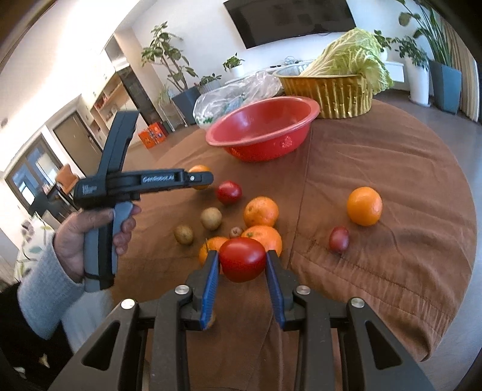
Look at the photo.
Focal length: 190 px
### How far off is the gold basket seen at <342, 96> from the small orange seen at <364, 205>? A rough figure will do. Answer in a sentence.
Measured point to point, the small orange seen at <364, 205> and the gold basket seen at <342, 96> are 25 cm apart.

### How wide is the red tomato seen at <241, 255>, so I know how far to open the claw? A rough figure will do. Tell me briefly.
The red tomato seen at <241, 255> measures 3 cm across.

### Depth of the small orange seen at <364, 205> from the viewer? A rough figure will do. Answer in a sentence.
The distance from the camera to the small orange seen at <364, 205> is 13 cm.

